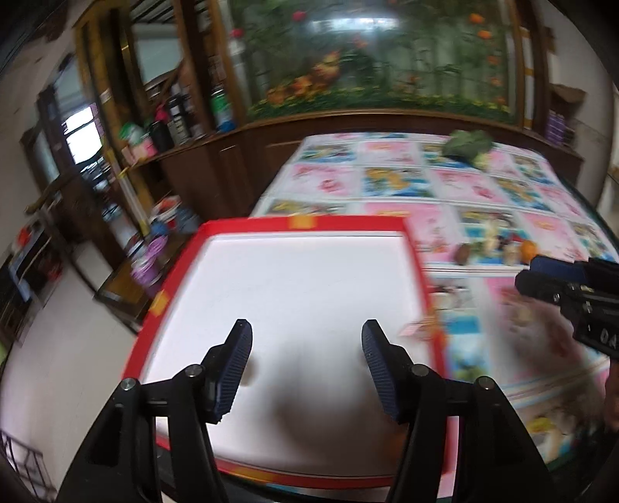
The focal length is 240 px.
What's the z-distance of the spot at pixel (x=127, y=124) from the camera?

117.4 centimetres

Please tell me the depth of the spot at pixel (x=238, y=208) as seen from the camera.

157.5 centimetres

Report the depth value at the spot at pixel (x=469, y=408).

5.6 centimetres

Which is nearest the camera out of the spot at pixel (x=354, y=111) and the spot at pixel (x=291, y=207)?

the spot at pixel (x=291, y=207)

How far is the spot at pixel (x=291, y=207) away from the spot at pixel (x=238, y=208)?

132.5 centimetres

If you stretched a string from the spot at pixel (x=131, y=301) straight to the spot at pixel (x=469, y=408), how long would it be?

88.9 centimetres

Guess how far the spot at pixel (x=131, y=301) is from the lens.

65.0 centimetres

